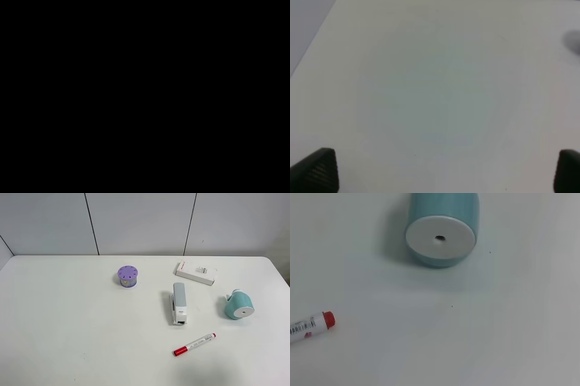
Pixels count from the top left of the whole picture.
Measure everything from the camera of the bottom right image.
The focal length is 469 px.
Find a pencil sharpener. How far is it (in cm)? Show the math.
Position in the image: (443, 214)
Edges: (409, 207), (478, 217)
Size in pixels = √((478 - 409)² + (217 - 207)²) = 70 px
Physical size ≈ 6.0 cm
Depth = focal length × physical size / size in pixels = 469 × 6.0 / 70 = 40.2 cm
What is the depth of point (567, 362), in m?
0.395
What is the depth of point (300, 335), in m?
0.399
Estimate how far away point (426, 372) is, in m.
0.389
